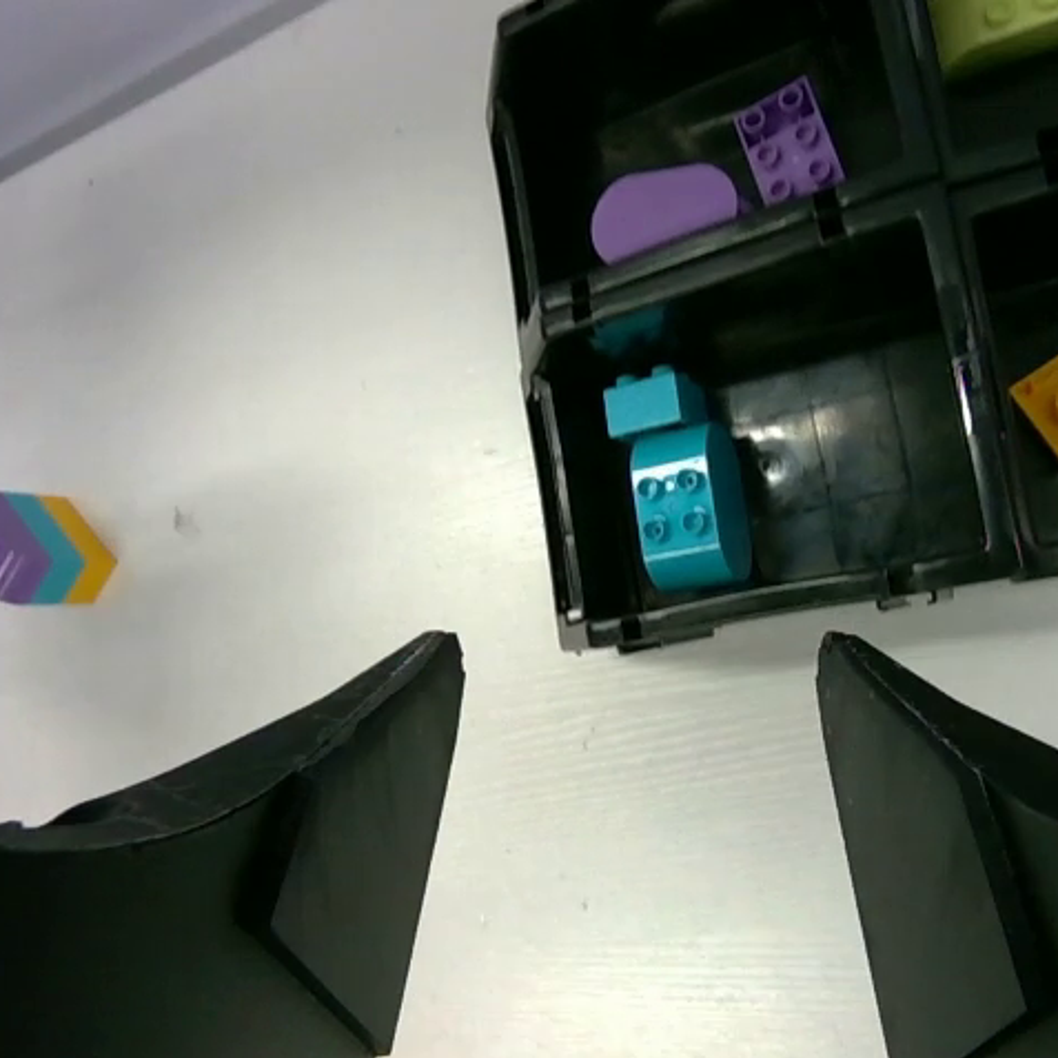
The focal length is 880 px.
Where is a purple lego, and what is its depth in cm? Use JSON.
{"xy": [784, 131], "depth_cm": 33.6}
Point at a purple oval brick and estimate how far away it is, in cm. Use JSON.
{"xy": [650, 209], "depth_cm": 34.4}
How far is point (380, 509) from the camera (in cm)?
43.3
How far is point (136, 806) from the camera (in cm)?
7.6
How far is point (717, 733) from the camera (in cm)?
35.9
